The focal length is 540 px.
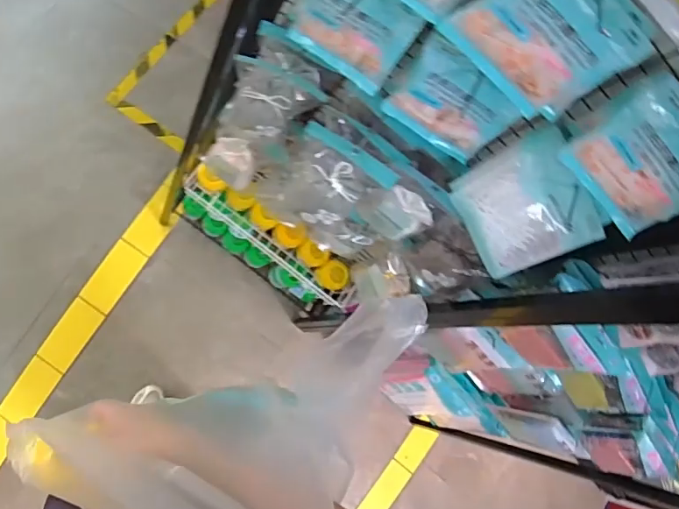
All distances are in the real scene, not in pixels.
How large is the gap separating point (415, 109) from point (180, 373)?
1127mm

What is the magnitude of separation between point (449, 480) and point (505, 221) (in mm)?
1391

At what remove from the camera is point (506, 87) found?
497mm

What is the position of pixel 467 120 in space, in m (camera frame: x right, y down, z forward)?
(0.161, -0.160, 0.622)

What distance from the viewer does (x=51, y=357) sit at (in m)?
1.311

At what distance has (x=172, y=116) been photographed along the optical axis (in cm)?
157.2

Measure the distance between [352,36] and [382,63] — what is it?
0.147 ft

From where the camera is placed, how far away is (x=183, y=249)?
4.962 feet

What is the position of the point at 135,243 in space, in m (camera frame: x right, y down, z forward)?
(-0.583, -0.040, 1.477)

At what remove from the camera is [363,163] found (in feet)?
2.255

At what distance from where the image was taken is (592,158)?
50.6cm

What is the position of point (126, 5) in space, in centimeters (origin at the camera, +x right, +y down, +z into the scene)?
(-63.0, -87.5, 159.2)

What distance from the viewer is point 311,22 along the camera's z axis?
0.600 metres

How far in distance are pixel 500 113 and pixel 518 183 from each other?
10.0 centimetres

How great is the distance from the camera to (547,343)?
2.534 feet

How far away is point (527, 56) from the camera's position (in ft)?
1.473
